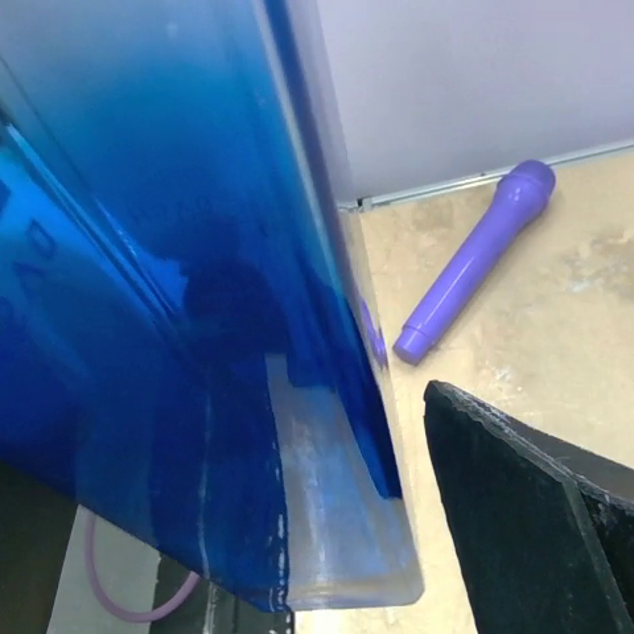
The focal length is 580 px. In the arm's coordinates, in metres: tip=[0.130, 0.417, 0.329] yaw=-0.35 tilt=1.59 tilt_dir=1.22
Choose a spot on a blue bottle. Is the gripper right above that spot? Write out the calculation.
Blue bottle: at (42, 231)
Spot straight below the gripper: below the image
Gap right in the image ~ 0.004 m
Gap up in the image ~ -0.031 m (measured parallel to the ground, though from here the point appears above the landing spot)
Image right, in the arm's axes = (cos(yaw), sin(yaw)) = (cos(-0.35), sin(-0.35)) = (0.939, -0.343)
Image up, in the arm's axes = (-sin(yaw), cos(yaw)) = (0.343, 0.939)
Move = gap right * image right + gap up * image up = 0.004 * (0.939, -0.343) + (-0.031) * (0.343, 0.939) = (-0.007, -0.030) m
Goal = tip + move = (0.130, 0.417) + (-0.007, -0.030) = (0.123, 0.387) m
Distance to move = sqrt((-0.007)**2 + (-0.030)**2) = 0.031 m
Lined up (within 0.02 m)? 0.031 >= 0.02, so no
